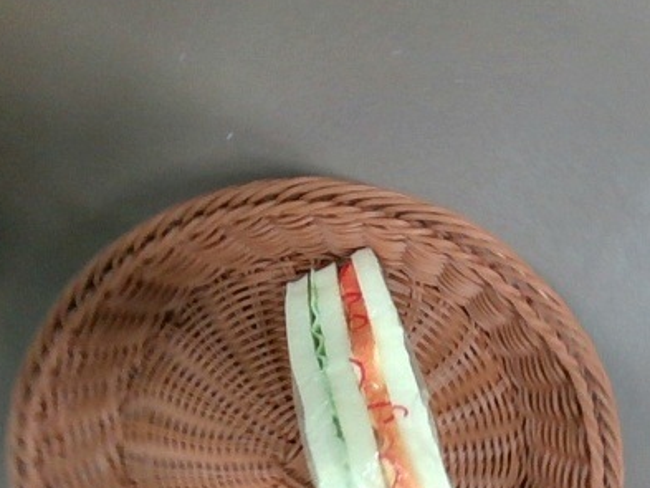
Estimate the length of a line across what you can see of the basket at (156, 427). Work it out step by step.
Real size ~ 28.6 cm
Edge pixels: (9, 449), (621, 449)
Size in pixels = 621 - 9 = 612 px
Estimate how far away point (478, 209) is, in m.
0.324
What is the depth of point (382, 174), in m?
0.321
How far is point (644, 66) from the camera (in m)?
0.308
